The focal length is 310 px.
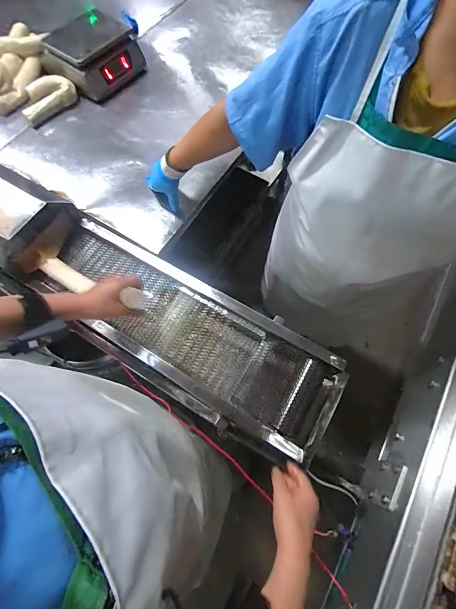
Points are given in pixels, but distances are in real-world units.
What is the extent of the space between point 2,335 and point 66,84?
87.9 centimetres

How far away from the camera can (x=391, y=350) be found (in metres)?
1.410

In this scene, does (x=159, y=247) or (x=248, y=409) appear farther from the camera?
(x=159, y=247)

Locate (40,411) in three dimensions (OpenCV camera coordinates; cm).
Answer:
(-14.7, 8.4, 24.5)

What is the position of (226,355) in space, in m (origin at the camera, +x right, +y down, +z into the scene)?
(-0.003, 0.111, 0.683)

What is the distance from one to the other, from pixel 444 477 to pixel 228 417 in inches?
15.80

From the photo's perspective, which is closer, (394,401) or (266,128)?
(266,128)

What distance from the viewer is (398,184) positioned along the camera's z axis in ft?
1.511

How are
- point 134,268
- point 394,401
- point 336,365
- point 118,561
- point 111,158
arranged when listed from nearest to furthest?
point 118,561 → point 336,365 → point 134,268 → point 111,158 → point 394,401

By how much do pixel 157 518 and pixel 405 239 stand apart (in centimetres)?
53.6

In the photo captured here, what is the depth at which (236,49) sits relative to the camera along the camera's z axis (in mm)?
1171

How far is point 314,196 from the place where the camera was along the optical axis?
554 millimetres

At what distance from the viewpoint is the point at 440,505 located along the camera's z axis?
53.5 cm

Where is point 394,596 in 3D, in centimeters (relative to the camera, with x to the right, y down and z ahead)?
(26.6, 46.7, 50.0)

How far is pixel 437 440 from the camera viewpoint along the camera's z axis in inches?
23.88

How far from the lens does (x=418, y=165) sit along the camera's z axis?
436 millimetres

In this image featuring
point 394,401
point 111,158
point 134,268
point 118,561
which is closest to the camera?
point 118,561

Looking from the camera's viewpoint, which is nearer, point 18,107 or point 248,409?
point 248,409

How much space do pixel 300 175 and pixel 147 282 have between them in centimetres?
41.9

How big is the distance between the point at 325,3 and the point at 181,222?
0.518 m

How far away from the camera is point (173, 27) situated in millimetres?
1208

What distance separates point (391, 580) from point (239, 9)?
5.883 feet

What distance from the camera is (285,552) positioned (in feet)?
1.359
